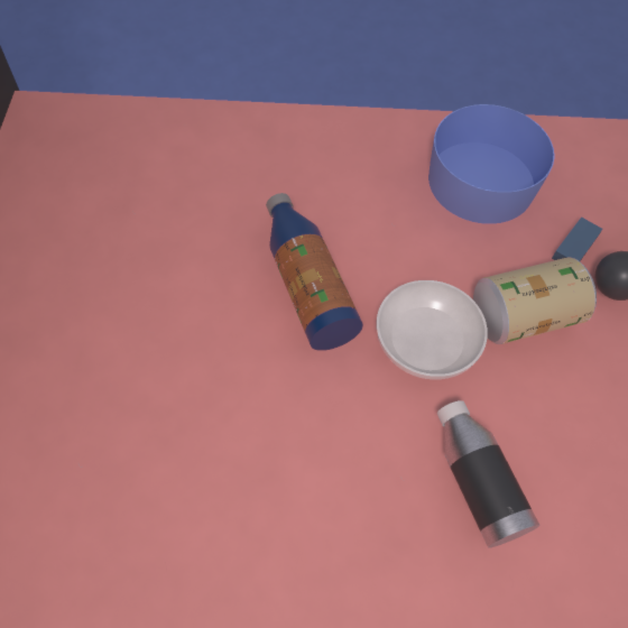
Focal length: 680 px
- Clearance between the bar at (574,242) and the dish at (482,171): 5.9 centimeters
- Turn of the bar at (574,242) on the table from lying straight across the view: 52 deg
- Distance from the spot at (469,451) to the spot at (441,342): 14.7 centimeters
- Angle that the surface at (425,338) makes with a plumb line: 90 deg
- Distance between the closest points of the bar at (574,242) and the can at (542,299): 3.4 centimeters
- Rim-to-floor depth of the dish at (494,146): 6.0 centimeters
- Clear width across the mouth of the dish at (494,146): 14.3 centimeters
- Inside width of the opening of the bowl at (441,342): 11.4 centimeters
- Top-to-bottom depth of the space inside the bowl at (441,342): 2.6 centimeters
